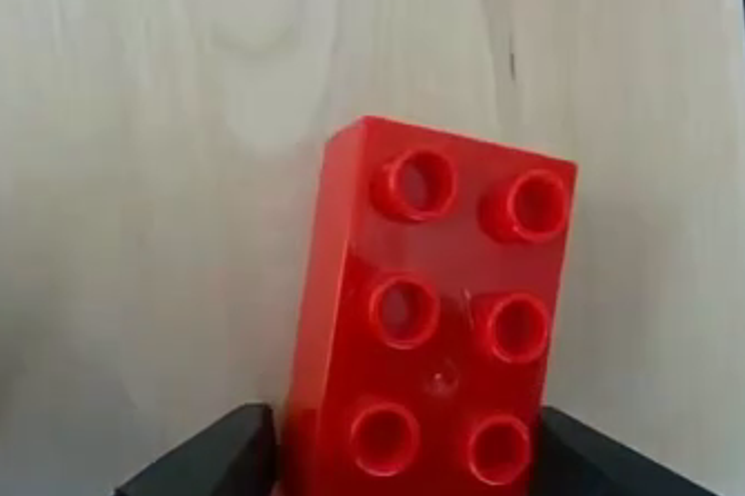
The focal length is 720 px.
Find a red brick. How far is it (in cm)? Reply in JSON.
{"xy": [432, 363], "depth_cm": 9.0}
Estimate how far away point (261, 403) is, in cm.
10.0
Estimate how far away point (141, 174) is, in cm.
9.3
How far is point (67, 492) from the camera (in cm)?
9.4
